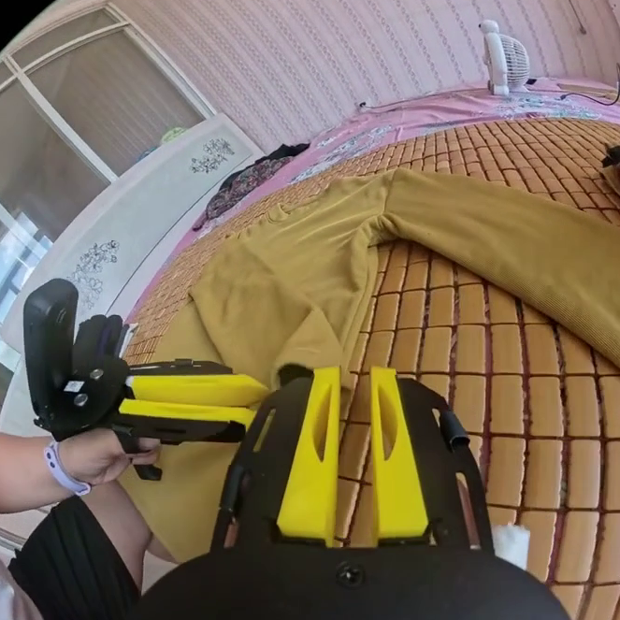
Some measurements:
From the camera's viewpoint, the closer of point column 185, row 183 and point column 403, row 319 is point column 403, row 319.
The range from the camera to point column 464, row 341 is 18.8 cm.
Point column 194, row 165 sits 170.9 cm from the camera.
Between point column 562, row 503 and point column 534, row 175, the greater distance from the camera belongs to point column 534, row 175.
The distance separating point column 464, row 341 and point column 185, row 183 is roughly 198.3 cm.
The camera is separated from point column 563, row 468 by 8.9 cm.
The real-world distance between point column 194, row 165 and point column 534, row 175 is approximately 201.7 cm.
